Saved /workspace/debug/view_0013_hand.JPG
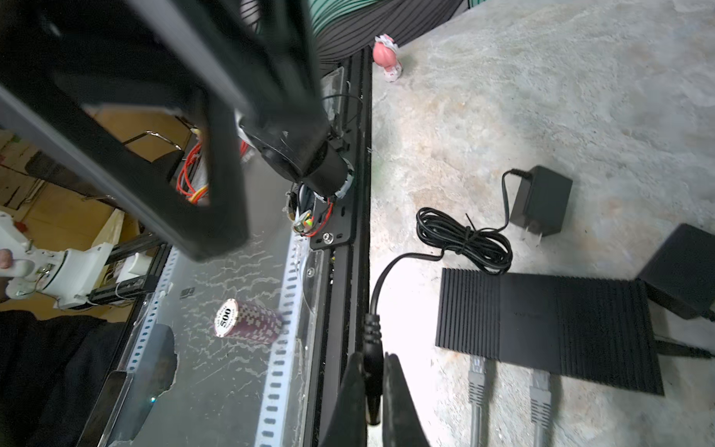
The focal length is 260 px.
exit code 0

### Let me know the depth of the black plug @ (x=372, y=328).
3.7 in

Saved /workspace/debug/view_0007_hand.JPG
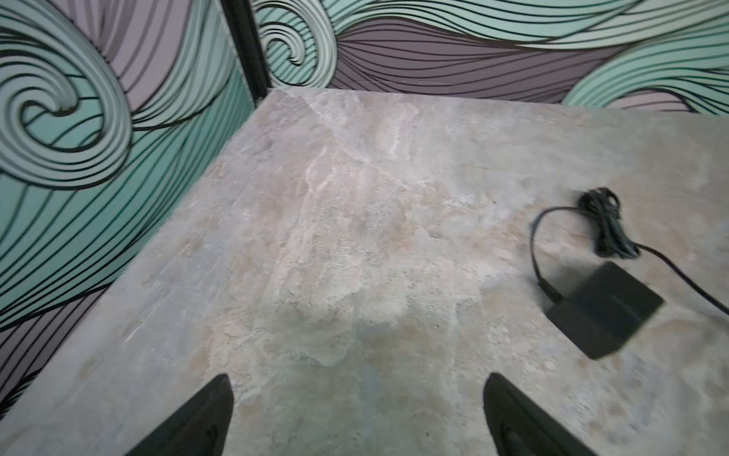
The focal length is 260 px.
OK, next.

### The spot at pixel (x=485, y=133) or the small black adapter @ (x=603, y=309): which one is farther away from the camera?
the spot at pixel (x=485, y=133)

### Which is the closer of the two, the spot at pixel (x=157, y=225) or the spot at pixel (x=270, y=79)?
the spot at pixel (x=157, y=225)

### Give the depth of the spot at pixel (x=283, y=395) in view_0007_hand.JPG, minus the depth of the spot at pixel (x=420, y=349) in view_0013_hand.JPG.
-3.7 in

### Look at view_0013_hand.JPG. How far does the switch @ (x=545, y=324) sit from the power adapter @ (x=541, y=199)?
3.9 in

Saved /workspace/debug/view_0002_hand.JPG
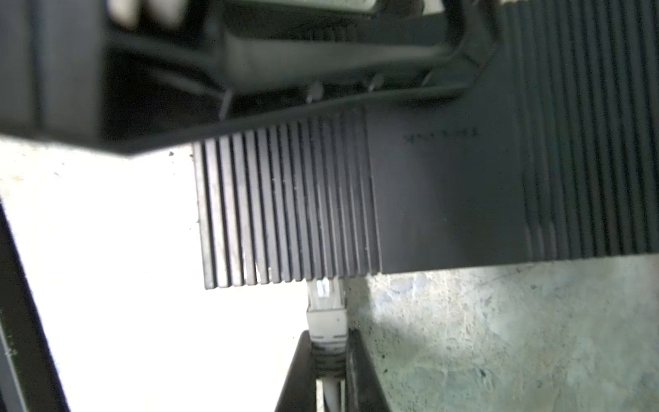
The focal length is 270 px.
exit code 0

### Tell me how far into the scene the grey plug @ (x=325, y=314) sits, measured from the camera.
3.4 in

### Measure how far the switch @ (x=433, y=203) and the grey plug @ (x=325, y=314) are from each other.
1.8 in

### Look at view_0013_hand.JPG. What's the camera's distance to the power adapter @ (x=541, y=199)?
8.7 in

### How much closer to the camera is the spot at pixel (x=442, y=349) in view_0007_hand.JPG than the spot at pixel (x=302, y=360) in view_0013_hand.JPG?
5.6 in

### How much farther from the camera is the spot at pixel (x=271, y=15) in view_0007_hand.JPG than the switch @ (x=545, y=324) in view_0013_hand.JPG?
7.4 in

